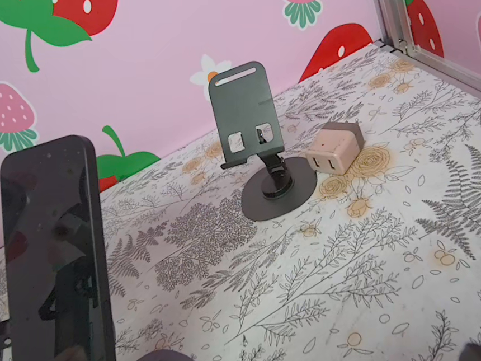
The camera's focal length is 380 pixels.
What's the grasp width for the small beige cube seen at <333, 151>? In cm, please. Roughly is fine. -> 4 cm
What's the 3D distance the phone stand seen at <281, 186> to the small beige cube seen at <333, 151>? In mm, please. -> 64 mm
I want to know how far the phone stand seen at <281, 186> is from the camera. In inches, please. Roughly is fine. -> 15 in
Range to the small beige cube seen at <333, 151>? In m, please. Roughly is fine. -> 0.35 m
